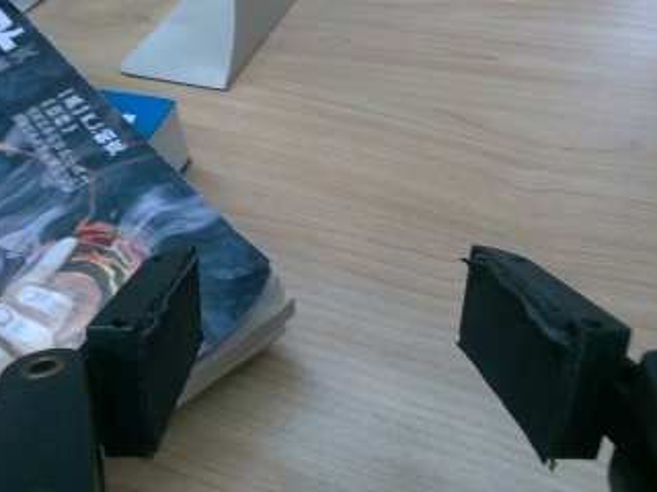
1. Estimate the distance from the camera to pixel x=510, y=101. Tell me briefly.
About 0.252m from the camera.
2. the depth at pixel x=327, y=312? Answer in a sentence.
The camera is 0.182m from pixel x=327, y=312.
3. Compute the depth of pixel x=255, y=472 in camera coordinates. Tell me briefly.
0.149m from the camera.
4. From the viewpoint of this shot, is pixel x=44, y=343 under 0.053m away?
nope
